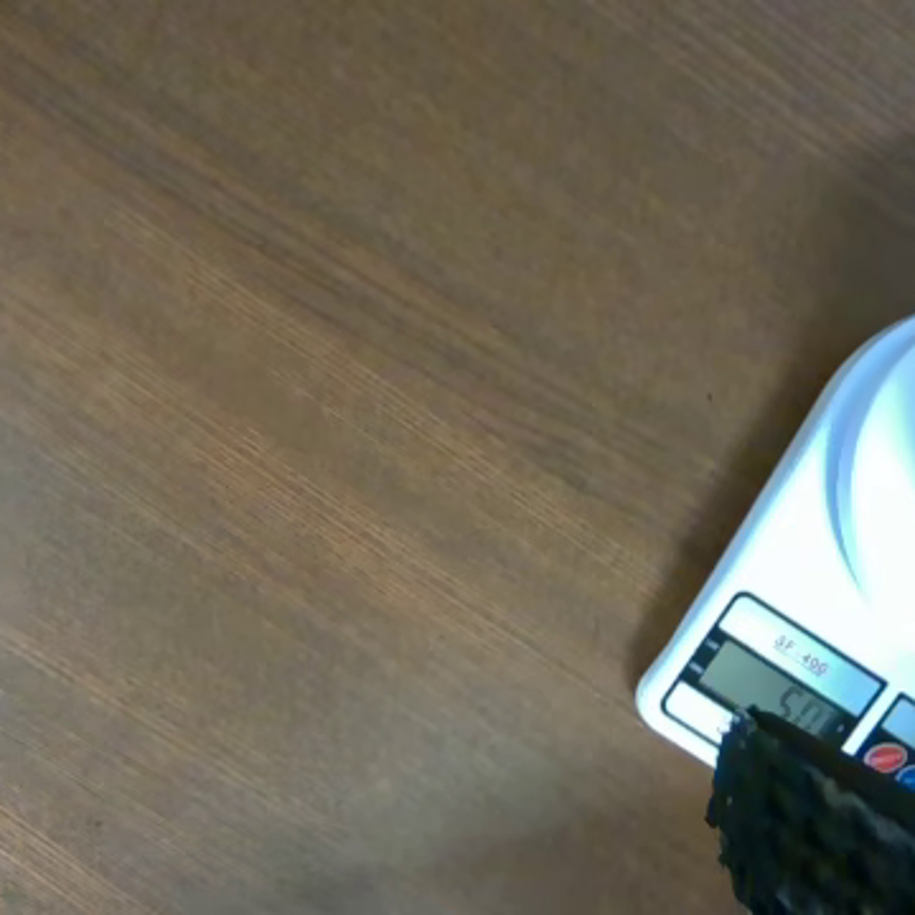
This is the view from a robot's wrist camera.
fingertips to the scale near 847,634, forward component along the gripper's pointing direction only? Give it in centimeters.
about 17.7 centimeters
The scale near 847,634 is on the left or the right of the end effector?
right
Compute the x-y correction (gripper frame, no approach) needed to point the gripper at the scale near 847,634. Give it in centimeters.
18.7 centimeters to the right / 12.2 centimeters down
